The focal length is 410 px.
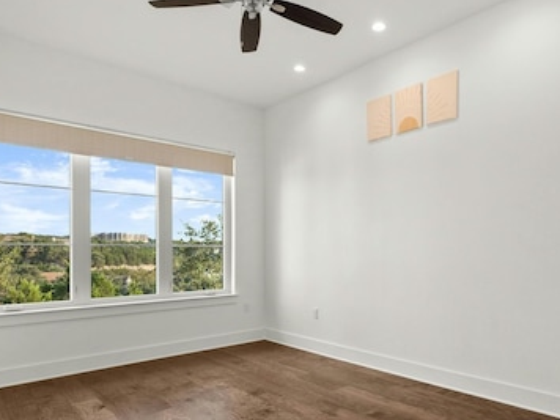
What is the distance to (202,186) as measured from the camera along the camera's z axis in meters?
5.35

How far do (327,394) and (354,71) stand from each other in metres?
3.21

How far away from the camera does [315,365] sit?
405 cm

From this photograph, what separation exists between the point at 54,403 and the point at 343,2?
3.79m

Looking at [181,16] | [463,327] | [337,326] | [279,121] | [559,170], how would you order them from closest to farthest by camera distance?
[559,170] < [463,327] < [181,16] < [337,326] < [279,121]

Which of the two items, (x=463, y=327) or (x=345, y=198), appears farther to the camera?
(x=345, y=198)

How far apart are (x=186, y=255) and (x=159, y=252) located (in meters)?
0.32

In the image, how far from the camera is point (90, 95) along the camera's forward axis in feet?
15.0

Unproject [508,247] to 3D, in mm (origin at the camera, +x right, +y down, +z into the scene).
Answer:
(1734, 281, 2840)

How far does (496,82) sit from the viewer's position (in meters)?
3.06

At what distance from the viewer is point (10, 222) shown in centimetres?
424

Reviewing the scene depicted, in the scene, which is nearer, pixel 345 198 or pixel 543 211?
pixel 543 211

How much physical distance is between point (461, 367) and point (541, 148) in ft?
5.99

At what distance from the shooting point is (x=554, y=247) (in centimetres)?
258

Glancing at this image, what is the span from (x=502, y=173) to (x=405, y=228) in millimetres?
1025

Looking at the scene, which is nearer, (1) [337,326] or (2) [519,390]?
(2) [519,390]

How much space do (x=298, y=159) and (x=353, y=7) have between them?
6.77ft

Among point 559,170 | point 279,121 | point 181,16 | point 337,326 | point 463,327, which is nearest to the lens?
point 559,170

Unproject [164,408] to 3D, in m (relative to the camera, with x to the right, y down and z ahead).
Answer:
(-0.84, 1.49, 3.14)

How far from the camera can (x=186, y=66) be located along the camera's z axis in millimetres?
4627

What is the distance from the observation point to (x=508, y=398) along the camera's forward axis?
272cm

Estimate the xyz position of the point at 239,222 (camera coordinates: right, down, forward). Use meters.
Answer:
(-0.46, 0.19, 5.47)

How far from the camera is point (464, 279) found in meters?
3.13
